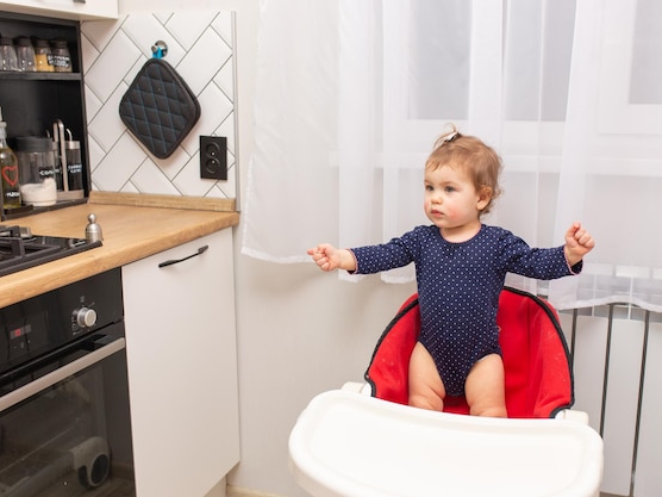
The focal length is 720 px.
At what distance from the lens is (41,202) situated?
1.95 meters

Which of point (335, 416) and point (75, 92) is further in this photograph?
point (75, 92)

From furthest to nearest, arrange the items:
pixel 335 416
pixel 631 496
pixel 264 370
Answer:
1. pixel 264 370
2. pixel 631 496
3. pixel 335 416

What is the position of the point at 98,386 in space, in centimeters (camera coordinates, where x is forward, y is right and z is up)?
(151, -49, -29)

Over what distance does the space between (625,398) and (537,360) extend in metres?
0.35

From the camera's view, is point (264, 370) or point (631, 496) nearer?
point (631, 496)

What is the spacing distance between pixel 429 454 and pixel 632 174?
78 cm

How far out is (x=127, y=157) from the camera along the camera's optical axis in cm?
206

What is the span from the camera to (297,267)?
1950 mm

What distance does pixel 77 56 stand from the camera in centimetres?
207

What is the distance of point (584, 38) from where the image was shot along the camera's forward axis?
1459mm

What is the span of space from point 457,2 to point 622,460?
112 cm

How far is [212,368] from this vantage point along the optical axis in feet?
6.34

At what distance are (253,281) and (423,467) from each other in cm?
100

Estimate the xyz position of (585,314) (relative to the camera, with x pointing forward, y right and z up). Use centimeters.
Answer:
(165, 59, -15)

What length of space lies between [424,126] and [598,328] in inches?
24.1

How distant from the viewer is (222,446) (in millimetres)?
2022

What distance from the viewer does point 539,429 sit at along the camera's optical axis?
117cm

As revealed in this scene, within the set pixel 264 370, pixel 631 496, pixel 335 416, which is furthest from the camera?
pixel 264 370

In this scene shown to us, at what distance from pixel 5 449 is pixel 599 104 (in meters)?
1.34

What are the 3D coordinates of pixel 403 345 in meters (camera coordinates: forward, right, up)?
(1.54, 0.15, -0.21)

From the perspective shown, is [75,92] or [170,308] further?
[75,92]

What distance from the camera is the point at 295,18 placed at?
173 cm
